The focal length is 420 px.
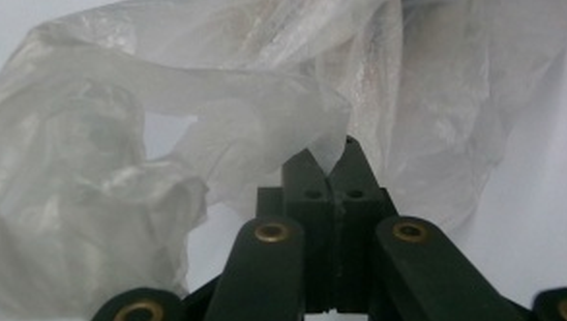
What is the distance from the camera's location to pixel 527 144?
0.223 meters

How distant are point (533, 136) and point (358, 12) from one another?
0.149 m

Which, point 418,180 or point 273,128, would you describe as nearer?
point 273,128

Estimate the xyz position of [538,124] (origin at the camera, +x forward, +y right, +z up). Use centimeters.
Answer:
(23.0, 14.0, 2.0)

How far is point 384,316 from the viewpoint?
0.239 ft

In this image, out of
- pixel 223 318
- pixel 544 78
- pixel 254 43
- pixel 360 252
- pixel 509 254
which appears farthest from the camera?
pixel 544 78

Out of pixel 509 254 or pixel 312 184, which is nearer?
pixel 312 184

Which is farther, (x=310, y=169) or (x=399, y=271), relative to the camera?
(x=310, y=169)

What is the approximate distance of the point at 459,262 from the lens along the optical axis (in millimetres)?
65

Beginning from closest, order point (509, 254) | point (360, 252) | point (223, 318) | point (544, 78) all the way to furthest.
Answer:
1. point (223, 318)
2. point (360, 252)
3. point (509, 254)
4. point (544, 78)

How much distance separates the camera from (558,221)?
0.199m

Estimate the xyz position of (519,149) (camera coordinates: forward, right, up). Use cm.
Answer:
(22.0, 12.3, 0.6)

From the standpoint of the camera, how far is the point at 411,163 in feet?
0.632

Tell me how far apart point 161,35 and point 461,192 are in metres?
0.150

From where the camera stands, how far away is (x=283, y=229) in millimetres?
74

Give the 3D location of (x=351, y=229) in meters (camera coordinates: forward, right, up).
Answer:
(0.080, 0.013, -0.013)

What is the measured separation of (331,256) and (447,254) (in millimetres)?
22

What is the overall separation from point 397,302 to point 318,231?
0.021 metres

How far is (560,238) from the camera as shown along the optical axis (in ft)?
0.638

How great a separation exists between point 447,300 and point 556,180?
192mm

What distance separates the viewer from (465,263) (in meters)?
0.065

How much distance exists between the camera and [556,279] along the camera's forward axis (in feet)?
0.605

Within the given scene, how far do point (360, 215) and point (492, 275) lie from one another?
0.438 feet
